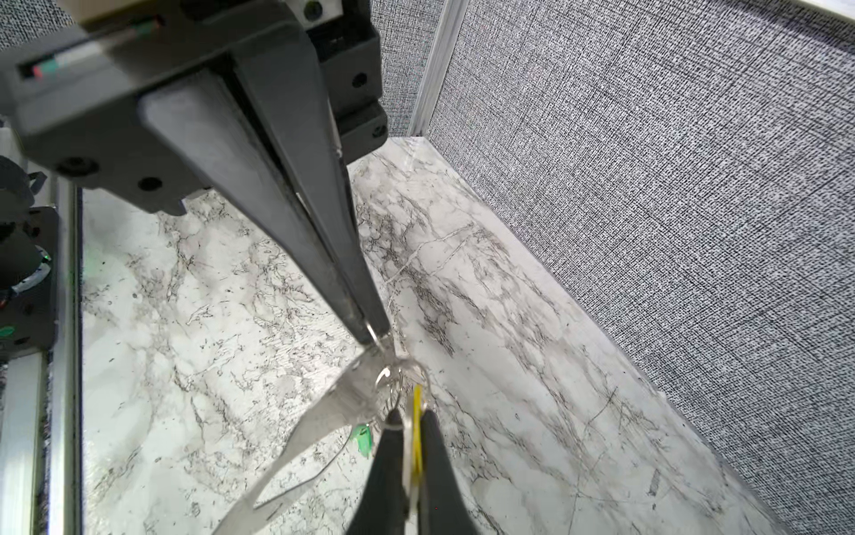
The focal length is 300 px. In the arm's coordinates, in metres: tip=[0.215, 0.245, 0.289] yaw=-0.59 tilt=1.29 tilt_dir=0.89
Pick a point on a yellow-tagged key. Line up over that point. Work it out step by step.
Yellow-tagged key: pixel (417, 445)
Where the gripper would land: below the picture
Error right in the picture: about -0.002 m
Error up in the picture: about -0.008 m, after correcting for the viewing angle (in raw pixels, the point is above the landing spot)
Picture right, in the arm's axes = (cos(yaw), sin(yaw)) = (cos(-0.59), sin(-0.59)) = (0.831, -0.556)
Picture up, in the arm's axes = (-sin(yaw), cos(yaw)) = (0.556, 0.831)
Move = error right * picture right + error up * picture up = -0.002 * (0.831, -0.556) + (-0.008) * (0.556, 0.831) = (-0.006, -0.006) m
Goal = tip + move = (0.215, 0.245) + (-0.006, -0.006) = (0.209, 0.239) m
Distance to move = sqrt((-0.006)^2 + (-0.006)^2) = 0.008 m
Lined up to begin with (within 0.02 m)? 0.008 < 0.02, so yes
